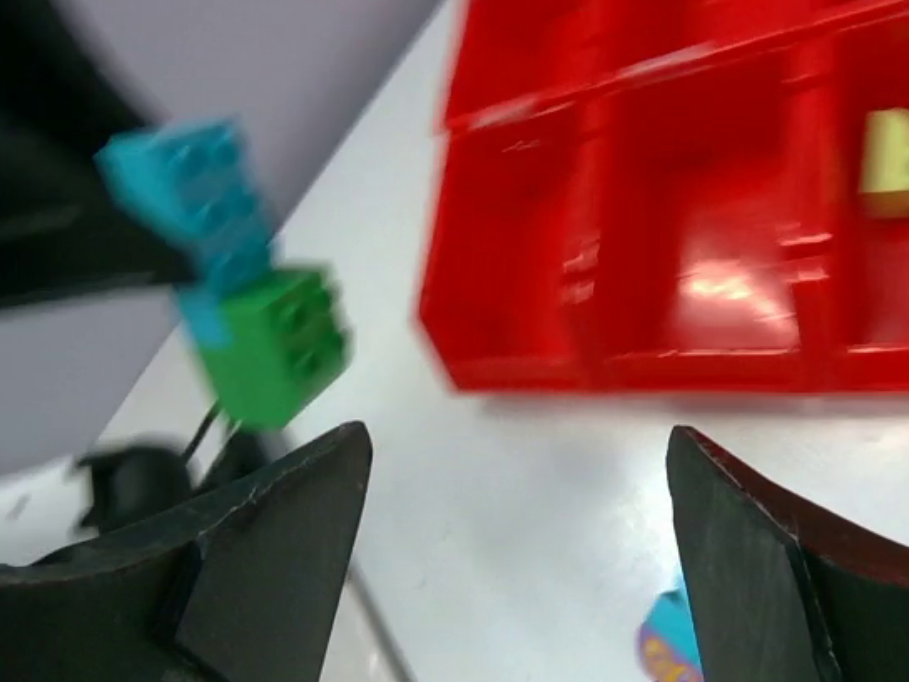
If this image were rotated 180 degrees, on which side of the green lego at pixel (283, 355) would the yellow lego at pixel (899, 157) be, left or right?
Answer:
left
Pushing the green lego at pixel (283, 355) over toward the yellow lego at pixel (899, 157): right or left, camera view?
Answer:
right
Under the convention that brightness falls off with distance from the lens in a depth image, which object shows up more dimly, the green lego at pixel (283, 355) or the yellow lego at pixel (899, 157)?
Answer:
the yellow lego
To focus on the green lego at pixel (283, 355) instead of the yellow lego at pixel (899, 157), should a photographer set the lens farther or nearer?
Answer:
nearer
